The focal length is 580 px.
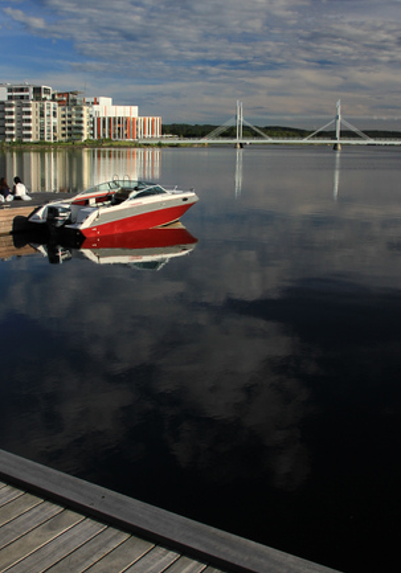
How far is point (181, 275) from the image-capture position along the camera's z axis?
14945mm

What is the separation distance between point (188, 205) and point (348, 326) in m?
11.3

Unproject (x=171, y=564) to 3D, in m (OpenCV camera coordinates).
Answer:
(-0.16, 1.46, 3.23)

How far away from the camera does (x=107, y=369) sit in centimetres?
865

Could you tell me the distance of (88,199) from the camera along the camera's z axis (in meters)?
19.5

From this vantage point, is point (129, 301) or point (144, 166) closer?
point (129, 301)

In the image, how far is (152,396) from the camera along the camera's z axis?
7667 mm

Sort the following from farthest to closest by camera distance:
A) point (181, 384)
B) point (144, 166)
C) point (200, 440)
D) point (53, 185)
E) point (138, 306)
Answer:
point (144, 166) → point (53, 185) → point (138, 306) → point (181, 384) → point (200, 440)

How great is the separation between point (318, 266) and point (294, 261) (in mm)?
871

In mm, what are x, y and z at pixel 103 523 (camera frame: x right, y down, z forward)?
(-570, 1379, 3553)

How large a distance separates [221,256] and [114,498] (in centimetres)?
1408

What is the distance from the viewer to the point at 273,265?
644 inches

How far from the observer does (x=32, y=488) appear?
12.6 feet

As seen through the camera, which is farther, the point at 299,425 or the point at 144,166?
the point at 144,166

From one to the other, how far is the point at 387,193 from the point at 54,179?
972 inches

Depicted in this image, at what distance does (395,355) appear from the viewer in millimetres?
9462

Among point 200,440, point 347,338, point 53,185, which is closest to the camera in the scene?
point 200,440

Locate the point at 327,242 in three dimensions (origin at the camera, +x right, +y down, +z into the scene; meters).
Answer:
(4.41, -1.55, 20.07)

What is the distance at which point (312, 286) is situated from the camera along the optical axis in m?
14.1

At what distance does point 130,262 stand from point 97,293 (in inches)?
141

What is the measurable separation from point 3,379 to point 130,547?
5382mm

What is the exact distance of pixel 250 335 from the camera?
10314 mm
